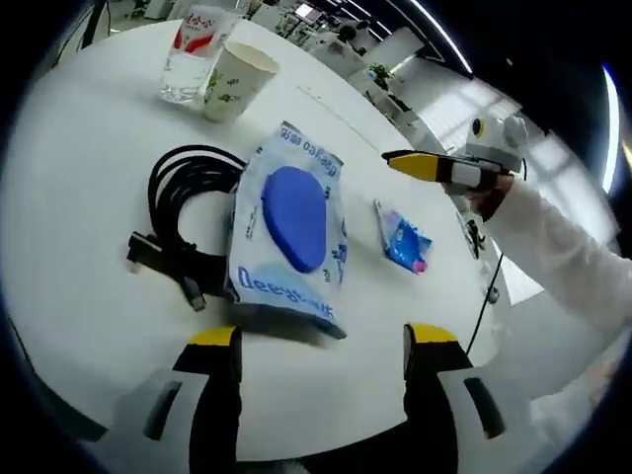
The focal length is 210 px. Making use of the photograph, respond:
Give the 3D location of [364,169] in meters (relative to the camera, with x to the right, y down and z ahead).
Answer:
(0.082, -0.128, 0.385)

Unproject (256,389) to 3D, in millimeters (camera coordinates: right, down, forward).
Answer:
(-46, 107, 111)

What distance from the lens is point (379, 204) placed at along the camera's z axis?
0.350 meters

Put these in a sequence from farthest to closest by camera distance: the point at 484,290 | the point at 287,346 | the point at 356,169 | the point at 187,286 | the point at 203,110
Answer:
the point at 484,290 → the point at 356,169 → the point at 203,110 → the point at 287,346 → the point at 187,286

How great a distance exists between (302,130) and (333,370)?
1.048 feet

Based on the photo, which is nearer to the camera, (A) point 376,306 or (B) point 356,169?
(A) point 376,306

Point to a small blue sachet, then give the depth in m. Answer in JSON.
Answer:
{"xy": [403, 238], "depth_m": 0.340}

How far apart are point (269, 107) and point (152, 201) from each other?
0.803 ft

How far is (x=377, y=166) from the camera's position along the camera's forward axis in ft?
1.475

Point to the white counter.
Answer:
(89,148)

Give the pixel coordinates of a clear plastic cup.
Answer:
[190, 57]

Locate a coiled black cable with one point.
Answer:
(183, 212)

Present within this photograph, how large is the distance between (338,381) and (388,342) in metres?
0.093

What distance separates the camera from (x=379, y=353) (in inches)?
7.99

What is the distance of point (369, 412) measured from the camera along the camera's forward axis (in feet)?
0.510

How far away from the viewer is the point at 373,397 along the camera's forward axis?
0.168m

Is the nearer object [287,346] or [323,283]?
[287,346]

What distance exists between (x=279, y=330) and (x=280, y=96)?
0.365m

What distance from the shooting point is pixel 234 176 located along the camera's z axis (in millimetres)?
169

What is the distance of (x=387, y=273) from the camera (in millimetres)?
280

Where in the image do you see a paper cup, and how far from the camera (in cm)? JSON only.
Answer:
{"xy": [235, 81], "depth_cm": 14.3}

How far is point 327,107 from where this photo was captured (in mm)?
428
